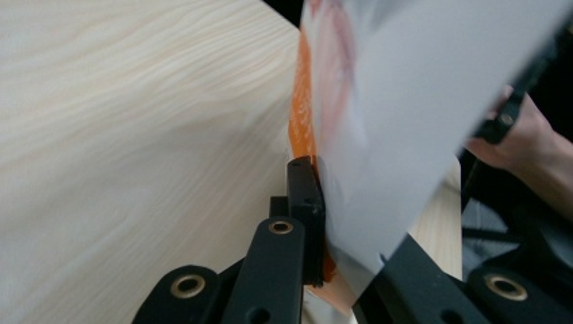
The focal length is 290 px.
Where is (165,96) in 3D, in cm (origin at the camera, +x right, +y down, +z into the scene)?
(-8.9, -4.8, 21.5)

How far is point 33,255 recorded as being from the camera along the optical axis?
12.6cm

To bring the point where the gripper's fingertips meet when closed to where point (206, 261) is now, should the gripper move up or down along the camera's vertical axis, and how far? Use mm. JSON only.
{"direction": "down", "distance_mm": 47}

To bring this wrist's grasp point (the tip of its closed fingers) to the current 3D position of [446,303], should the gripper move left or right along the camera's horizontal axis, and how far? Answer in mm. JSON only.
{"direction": "right", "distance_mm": 18}

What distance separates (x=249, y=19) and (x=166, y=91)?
0.18 metres

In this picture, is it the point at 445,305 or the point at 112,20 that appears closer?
the point at 445,305

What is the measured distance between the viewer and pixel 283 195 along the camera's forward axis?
0.21 metres

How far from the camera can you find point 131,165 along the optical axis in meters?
0.17

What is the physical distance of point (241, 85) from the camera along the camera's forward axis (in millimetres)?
266

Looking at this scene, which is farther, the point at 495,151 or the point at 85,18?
the point at 495,151

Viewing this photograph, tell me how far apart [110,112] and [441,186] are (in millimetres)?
327

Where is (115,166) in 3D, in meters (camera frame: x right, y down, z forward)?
(-0.098, 0.003, 0.166)

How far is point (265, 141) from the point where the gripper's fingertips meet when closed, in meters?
0.13

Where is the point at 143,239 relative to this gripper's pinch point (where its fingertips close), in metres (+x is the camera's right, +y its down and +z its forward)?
(-0.083, 0.033, 0.038)

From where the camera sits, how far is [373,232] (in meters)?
0.06

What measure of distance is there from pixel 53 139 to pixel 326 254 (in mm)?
164

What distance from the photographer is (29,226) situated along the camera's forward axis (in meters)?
0.13

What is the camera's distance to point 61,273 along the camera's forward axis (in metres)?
0.13

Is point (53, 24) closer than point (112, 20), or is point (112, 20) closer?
point (53, 24)

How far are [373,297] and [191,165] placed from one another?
0.15 meters

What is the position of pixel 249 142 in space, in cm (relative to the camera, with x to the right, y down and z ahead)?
(-2.9, -1.5, 22.9)

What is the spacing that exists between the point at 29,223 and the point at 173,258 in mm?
65

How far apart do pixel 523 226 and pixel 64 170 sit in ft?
1.31

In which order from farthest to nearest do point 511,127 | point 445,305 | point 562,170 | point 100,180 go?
point 562,170
point 511,127
point 100,180
point 445,305

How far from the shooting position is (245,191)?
200mm

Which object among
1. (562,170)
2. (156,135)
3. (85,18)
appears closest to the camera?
(156,135)

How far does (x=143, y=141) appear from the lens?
185mm
